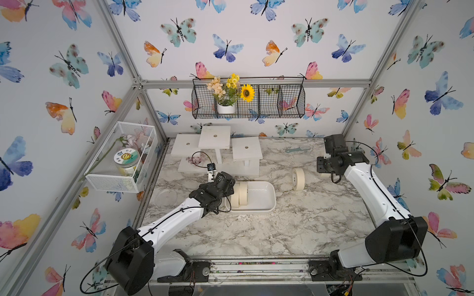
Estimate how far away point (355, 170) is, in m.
0.535
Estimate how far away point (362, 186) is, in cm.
51.0
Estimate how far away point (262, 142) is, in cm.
122.6
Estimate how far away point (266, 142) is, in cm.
122.7
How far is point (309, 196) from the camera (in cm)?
97.4
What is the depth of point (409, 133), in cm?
75.3
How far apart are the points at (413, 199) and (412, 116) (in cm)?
34.9
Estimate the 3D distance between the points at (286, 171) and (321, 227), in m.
0.338
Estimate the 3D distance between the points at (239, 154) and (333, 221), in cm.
55.4
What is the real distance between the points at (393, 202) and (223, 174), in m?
0.488
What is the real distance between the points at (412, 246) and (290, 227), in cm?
49.1
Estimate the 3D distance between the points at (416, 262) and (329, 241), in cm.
31.3
